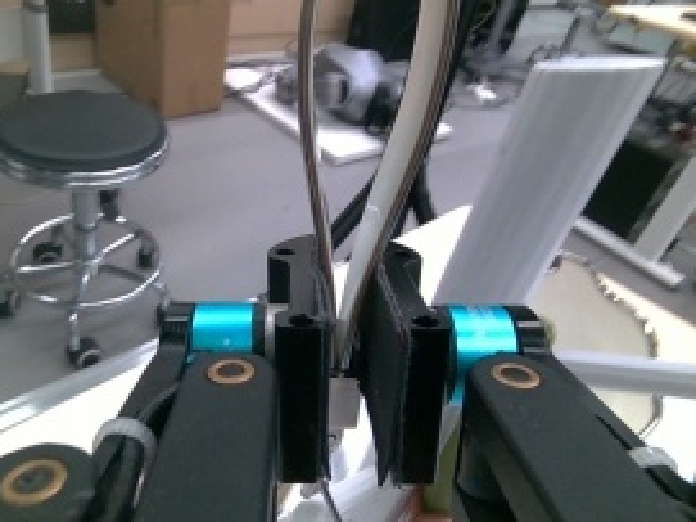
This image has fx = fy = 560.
[request] what's the real distance the point at <386, 88> to the point at <155, 232>
A) 2.6 ft
B) 1.7 ft
C) 5.8 ft
D) 3.8 ft
[reply] D
[request] Of the two, the point at <386, 88> and the point at <255, 34>, which one is farther back?
A) the point at <386, 88>
B) the point at <255, 34>
[reply] B
[request] Could you check which is nearer to the camera, the point at <155, 232> or the point at <199, 392>?
A) the point at <199, 392>
B) the point at <155, 232>
[reply] A
[request] Find the distance between the point at <121, 428> and the camera.
A) 0.2 ft
B) 0.3 ft
C) 0.1 ft
[reply] A
[request] How far does the point at <78, 78> lie from the point of view of this shot?
A) 7.0 ft
B) 0.8 ft
C) 1.7 ft
D) 3.4 ft
[reply] A
[request] Quick one: depth of the point at <137, 68>?
A) 13.5 ft
B) 6.6 ft
[reply] B
